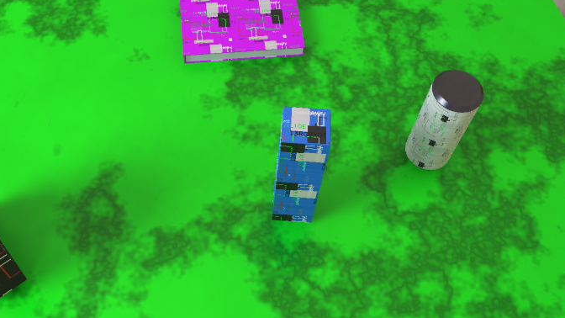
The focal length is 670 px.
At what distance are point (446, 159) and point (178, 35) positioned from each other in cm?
37.4

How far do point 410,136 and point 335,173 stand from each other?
0.318ft

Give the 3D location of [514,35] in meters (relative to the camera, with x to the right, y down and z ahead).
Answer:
(0.308, -0.164, 0.911)

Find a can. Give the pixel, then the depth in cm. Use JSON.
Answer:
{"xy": [443, 119], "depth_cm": 70.6}

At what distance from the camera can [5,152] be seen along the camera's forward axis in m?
0.778

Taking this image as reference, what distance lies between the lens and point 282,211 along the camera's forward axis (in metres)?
0.737

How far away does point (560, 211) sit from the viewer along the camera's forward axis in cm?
78.8

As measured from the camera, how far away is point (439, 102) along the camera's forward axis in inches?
27.25

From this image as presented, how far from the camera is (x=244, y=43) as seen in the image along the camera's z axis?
85.6cm

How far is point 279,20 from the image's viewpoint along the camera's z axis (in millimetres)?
877

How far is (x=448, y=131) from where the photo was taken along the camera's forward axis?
0.722 metres

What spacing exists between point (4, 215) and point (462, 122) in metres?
0.507

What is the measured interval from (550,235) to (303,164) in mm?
320

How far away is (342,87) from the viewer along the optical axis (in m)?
0.853

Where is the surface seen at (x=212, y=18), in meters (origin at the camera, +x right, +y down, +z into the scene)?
(-0.091, -0.183, 0.873)
